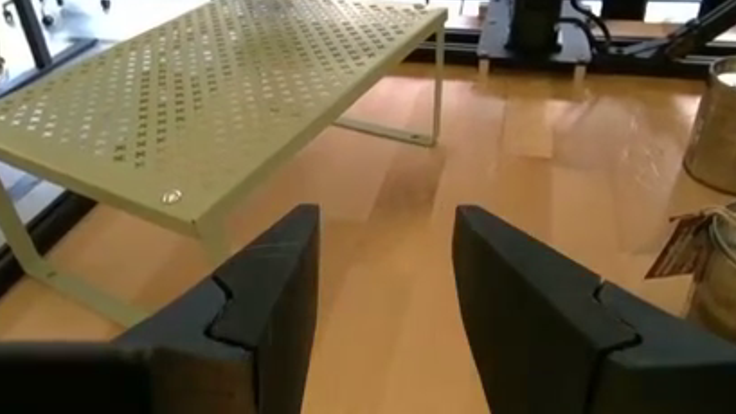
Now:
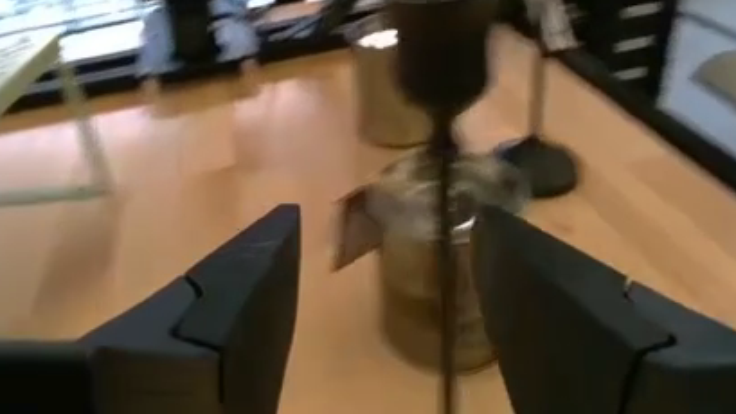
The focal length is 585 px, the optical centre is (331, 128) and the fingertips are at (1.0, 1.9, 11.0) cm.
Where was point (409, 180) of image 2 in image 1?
out of view
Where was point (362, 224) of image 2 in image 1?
[687, 246]
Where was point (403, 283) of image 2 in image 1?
[719, 309]
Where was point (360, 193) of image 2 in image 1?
[704, 218]
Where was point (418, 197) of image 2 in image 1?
out of view
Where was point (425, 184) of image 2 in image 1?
out of view
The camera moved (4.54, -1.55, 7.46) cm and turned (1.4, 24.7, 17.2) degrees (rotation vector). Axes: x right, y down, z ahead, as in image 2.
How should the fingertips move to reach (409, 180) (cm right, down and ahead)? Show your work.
Same point in image 1: out of view, so can't triangulate
Estimated depth ~ 30.0 cm
Right of the camera = (x - centre x) * depth / focal length = (409 - 331) * 30.0 / 585 = 4.0 cm
Down from the camera = (y - centre y) * depth / focal length = (180 - 128) * 30.0 / 585 = 2.7 cm
From the fingertips = (right, down, depth) - fingertips = (4.0, 2.7, 30.0) - (1.0, 1.9, 11.0) = (3.0, 0.8, 19.0) cm
Between the fingers? no
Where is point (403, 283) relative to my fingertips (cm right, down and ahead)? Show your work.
Same point in image 1: (719, 309)
Lens distortion: small
Corrected for the turn = (719, 309) rotated by (-1.4, -24.7, -17.2) degrees = (456, 224)
Shift in y = 224 - 283 = -59 px
Pixels from centre = 224 - 128 = 96 px
Depth = (focal length * move down - pixels from centre * move ahead) / shift = (585 * (-1.55) - 96 * 7.46) / (-59) = (-906.75 - 716.16) / (-59) = -1622.91 / (-59) = 27.5 cm
Right of the camera = (x - centre x) * depth / focal length = (403 - 331) * 27.5 / 585 = 3.4 cm
Down from the camera = (y - centre y) * depth / focal length = (283 - 128) * 27.5 / 585 = 7.3 cm
From the fingertips = (right, down, depth) - fingertips = (3.4, 7.3, 27.5) - (1.0, 1.9, 11.0) = (2.4, 5.4, 16.5) cm
Between the fingers? no
